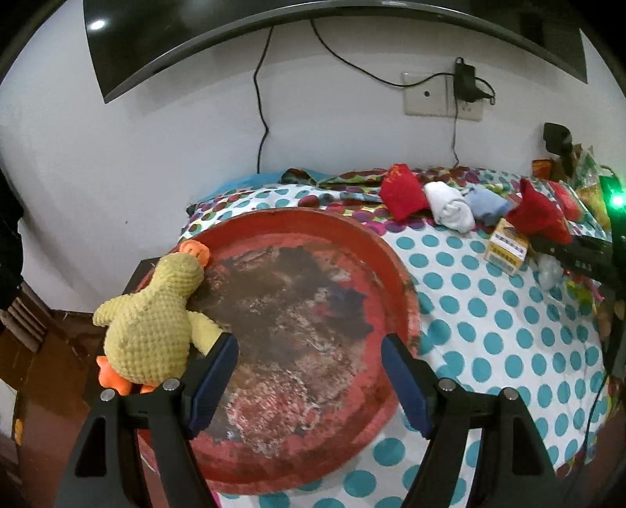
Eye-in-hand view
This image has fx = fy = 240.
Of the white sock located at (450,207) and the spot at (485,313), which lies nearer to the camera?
The spot at (485,313)
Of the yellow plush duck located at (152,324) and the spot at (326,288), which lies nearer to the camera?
The yellow plush duck located at (152,324)
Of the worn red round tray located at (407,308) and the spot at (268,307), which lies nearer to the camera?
The worn red round tray located at (407,308)
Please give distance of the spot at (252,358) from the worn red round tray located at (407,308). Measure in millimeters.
About 147 millimeters
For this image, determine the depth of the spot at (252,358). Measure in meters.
About 0.214 meters
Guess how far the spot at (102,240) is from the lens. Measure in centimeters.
About 59.8 centimeters
